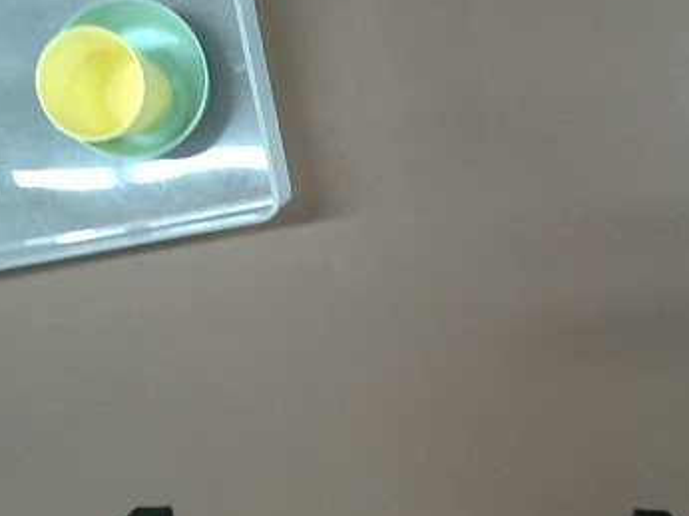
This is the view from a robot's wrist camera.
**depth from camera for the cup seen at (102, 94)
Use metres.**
0.565 metres

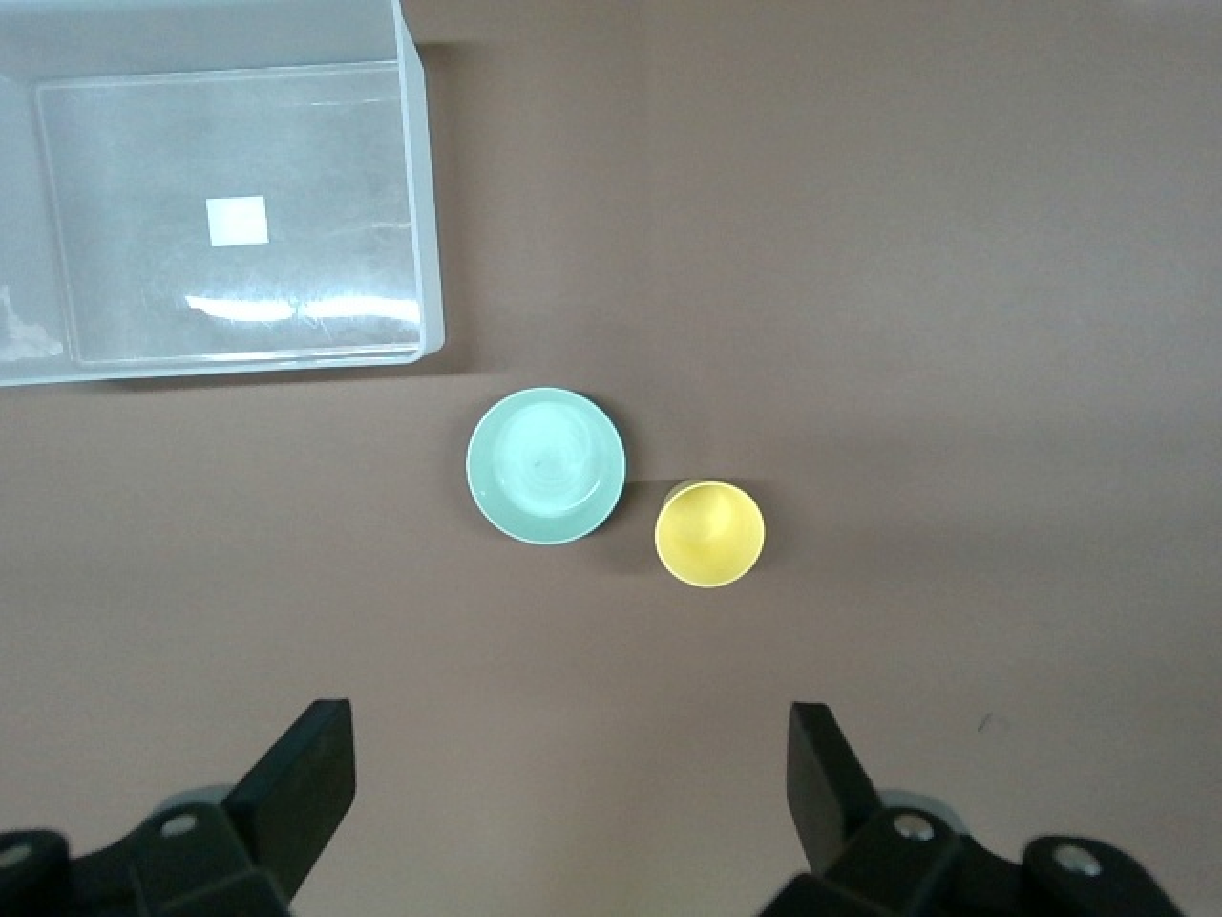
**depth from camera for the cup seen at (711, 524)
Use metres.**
0.571 metres

